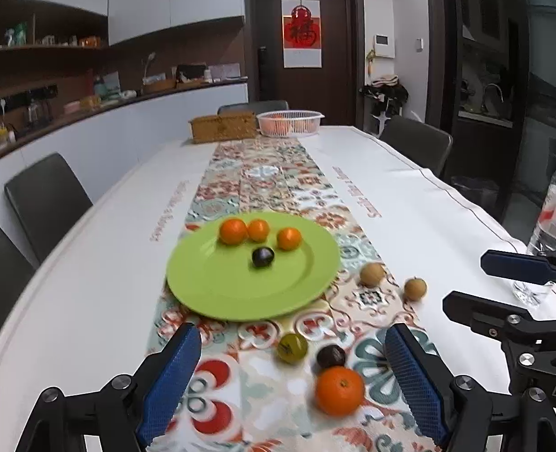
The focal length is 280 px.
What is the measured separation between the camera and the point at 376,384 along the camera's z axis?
7.98 inches

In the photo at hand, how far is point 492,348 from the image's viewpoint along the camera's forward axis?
208 millimetres

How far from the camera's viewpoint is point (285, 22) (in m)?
1.941

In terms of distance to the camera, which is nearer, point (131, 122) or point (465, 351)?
point (465, 351)

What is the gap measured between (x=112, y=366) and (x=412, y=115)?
230.5 centimetres

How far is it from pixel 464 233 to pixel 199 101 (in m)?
1.890

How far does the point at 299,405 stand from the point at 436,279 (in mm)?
235

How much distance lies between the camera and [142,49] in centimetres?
173.8

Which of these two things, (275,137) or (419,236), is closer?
(419,236)

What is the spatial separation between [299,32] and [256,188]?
2149 mm

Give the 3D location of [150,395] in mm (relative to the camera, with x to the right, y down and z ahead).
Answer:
(-39, 49, 65)

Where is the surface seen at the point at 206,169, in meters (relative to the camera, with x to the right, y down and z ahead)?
(-0.199, -0.159, 0.745)

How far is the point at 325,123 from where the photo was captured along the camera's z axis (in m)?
2.424

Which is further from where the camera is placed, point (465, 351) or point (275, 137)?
point (275, 137)

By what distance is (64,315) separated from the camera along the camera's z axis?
0.945 feet

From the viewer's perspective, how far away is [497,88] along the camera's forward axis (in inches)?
77.46

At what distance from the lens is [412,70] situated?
5.721 feet

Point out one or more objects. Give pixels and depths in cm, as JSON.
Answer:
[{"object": "dark plum-like fruit", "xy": [331, 357], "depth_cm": 21.2}, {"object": "large orange", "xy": [339, 390], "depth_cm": 17.5}, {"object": "tabletop", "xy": [432, 198], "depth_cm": 52.5}, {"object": "olive-green fruit", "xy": [292, 348], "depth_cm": 22.2}, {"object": "green plate", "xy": [215, 289], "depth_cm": 31.6}]
